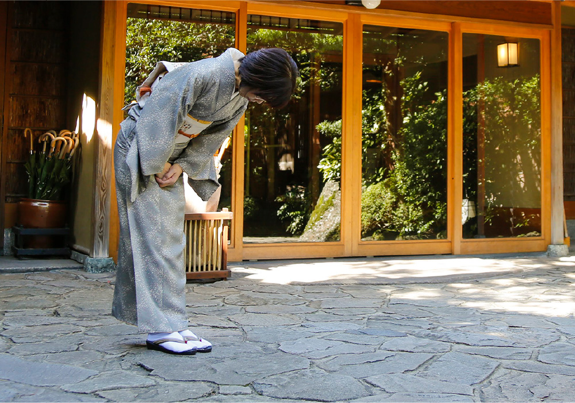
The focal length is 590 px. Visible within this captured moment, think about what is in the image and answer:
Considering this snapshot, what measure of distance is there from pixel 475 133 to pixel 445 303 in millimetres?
2983

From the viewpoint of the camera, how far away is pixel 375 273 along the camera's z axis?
16.6 ft

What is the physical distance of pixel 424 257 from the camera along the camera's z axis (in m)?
6.04

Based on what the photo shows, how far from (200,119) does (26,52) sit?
13.5 ft

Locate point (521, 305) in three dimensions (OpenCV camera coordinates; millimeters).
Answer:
(1522, 676, 3861)

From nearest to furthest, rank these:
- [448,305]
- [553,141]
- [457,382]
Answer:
[457,382], [448,305], [553,141]

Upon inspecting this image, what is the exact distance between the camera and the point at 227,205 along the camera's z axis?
5.44 meters

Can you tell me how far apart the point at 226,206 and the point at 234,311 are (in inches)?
78.2

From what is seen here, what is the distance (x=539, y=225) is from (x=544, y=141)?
93 cm

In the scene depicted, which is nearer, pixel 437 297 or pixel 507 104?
pixel 437 297

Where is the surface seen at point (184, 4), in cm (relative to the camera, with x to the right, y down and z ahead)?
(-92, -176, 530)

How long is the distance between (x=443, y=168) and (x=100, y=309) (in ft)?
13.1

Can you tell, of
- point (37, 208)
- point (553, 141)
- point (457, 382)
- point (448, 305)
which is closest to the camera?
point (457, 382)

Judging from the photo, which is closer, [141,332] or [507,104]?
[141,332]

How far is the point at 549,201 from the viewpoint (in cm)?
657

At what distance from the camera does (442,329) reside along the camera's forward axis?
124 inches

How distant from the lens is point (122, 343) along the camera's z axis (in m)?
2.77

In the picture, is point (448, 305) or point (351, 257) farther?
point (351, 257)

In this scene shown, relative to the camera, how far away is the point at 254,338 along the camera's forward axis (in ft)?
9.55

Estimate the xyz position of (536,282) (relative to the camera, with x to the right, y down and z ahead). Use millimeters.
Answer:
(1995, 651, 4770)

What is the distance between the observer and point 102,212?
4848 mm

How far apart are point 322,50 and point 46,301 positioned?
350 cm

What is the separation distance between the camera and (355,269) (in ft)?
17.2
